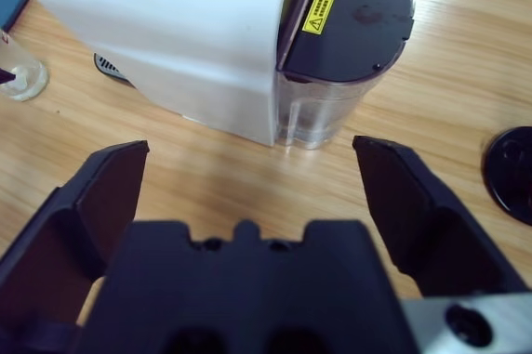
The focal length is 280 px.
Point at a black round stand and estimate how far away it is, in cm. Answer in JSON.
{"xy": [512, 173], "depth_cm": 29.2}
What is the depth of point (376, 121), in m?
0.333
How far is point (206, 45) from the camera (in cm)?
17.9
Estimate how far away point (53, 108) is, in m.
0.388
